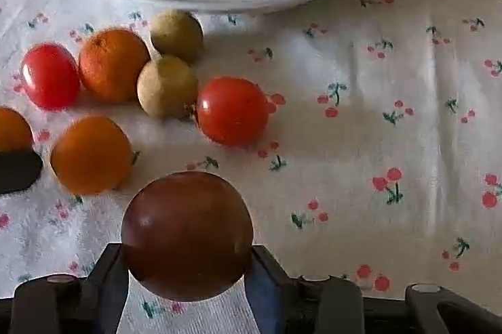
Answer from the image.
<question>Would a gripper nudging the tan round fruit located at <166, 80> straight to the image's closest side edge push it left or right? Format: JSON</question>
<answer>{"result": "left"}</answer>
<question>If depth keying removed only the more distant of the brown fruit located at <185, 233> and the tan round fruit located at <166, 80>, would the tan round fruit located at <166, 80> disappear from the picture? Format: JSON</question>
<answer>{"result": "yes"}</answer>
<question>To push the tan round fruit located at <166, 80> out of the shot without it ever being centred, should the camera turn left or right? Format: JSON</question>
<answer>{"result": "right"}</answer>
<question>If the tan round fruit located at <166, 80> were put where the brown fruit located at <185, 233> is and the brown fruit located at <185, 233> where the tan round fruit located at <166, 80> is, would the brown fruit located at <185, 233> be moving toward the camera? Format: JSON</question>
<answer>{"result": "no"}</answer>
